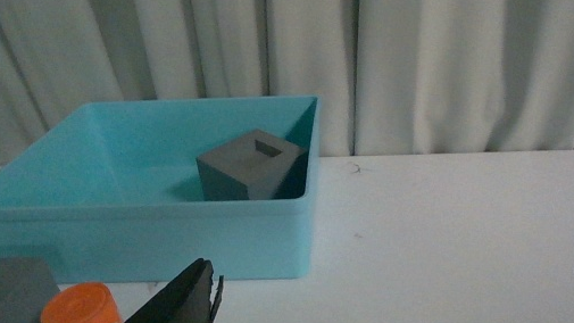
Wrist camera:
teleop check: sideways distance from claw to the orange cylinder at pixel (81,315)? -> Left by 19.1 cm.
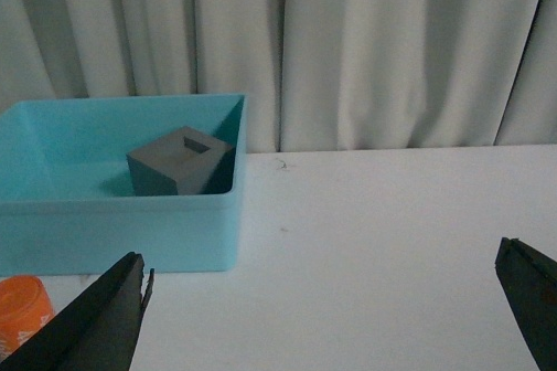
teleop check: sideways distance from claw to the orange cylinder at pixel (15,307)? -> Left by 19.0 cm.
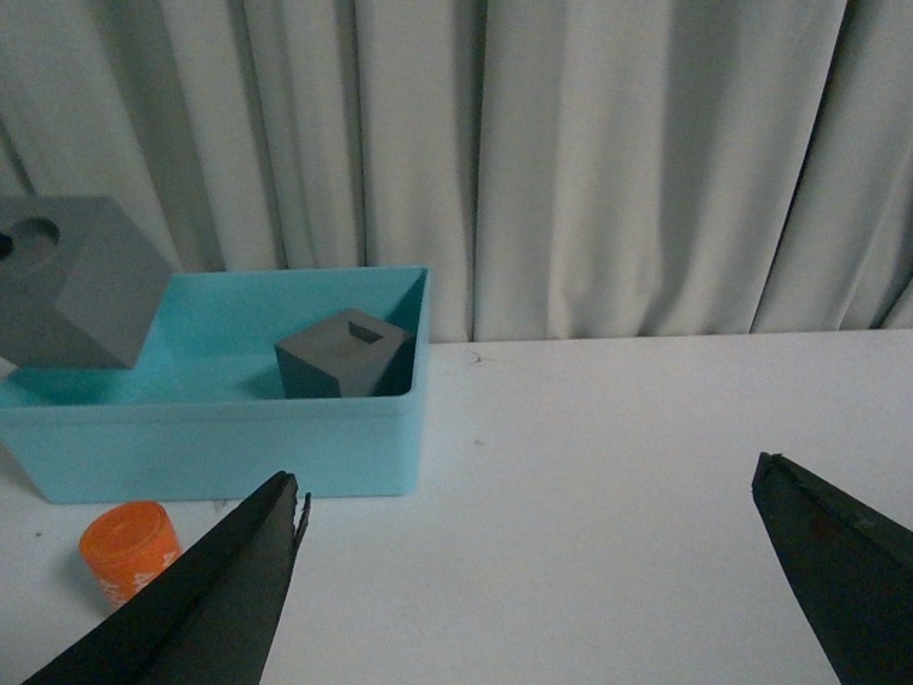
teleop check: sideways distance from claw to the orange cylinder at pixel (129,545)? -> Left by 19.2 cm.
